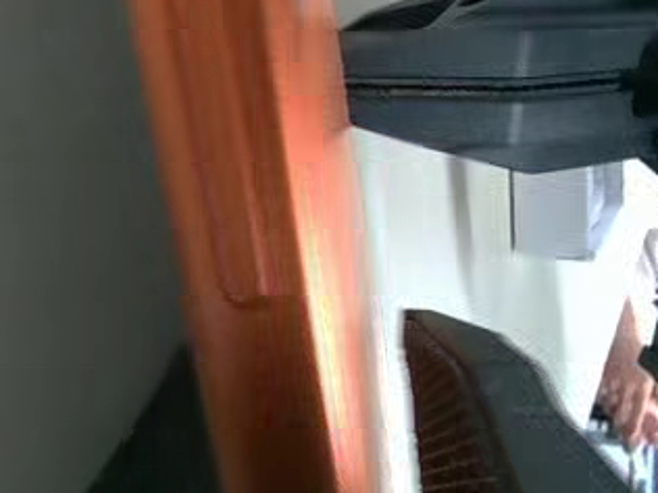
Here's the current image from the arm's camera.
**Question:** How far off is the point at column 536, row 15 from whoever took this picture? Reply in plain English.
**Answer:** 0.124 metres.

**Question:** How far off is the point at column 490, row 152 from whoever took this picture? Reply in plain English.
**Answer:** 0.131 metres.

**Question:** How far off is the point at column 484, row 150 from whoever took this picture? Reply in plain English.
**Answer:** 0.131 metres.

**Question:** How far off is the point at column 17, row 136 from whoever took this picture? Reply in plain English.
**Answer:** 0.075 metres.

